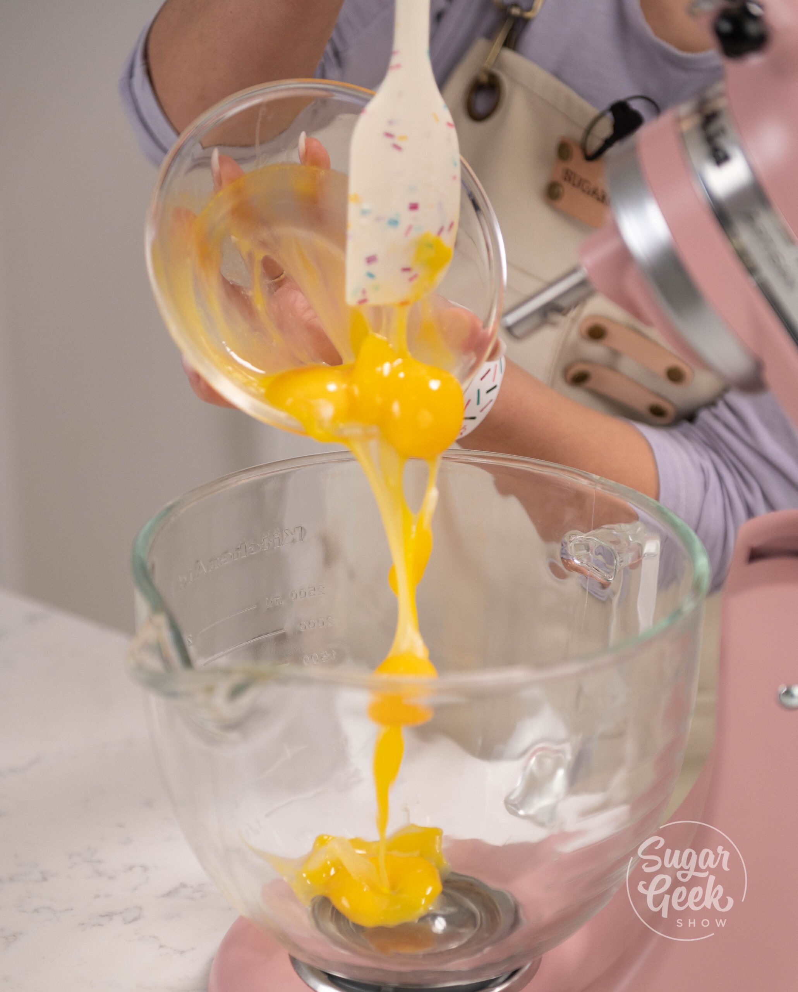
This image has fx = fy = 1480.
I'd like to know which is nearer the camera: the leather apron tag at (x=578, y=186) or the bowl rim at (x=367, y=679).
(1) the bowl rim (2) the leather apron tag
(1)
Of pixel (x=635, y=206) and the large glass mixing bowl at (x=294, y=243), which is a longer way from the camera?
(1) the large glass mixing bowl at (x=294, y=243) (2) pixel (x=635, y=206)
(1)
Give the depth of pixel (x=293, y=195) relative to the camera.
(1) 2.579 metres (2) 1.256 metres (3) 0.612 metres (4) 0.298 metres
(3)
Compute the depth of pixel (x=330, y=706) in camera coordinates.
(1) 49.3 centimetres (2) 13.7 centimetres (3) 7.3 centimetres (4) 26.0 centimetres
(1)
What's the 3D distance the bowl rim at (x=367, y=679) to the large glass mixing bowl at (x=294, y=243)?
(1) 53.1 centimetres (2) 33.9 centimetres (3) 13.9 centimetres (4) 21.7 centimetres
(4)
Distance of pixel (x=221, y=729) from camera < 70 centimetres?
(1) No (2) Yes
(2)
